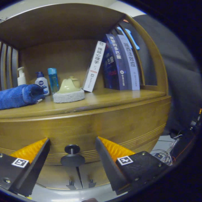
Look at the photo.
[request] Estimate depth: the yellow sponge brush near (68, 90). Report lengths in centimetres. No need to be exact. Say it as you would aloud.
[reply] nineteen centimetres
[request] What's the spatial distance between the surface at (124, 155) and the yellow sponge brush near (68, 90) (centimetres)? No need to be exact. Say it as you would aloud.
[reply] seventeen centimetres
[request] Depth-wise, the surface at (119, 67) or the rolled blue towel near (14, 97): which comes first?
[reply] the rolled blue towel near (14, 97)
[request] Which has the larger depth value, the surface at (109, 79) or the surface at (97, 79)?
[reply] the surface at (97, 79)
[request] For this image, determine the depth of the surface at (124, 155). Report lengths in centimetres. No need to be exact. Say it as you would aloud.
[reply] nine centimetres
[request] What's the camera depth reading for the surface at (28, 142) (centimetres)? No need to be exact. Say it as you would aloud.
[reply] eleven centimetres
